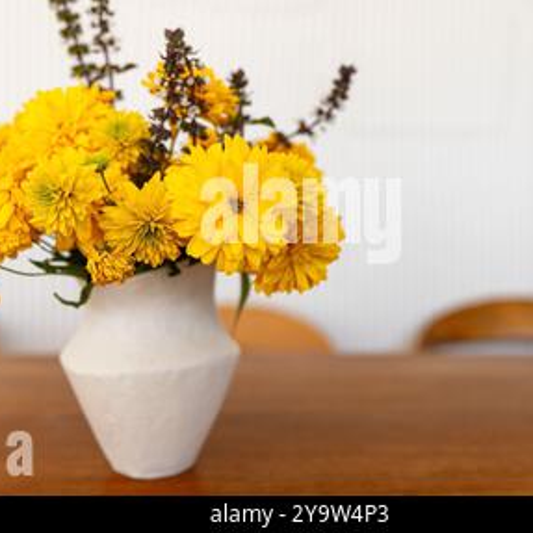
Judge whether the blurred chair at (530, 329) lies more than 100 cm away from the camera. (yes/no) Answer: yes
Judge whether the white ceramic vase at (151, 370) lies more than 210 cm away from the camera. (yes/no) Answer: no
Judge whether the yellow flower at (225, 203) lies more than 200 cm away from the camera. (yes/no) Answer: no
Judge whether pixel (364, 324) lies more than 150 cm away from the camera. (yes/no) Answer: yes
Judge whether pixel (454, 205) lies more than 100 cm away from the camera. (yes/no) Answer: yes
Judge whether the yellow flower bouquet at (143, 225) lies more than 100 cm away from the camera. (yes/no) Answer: no
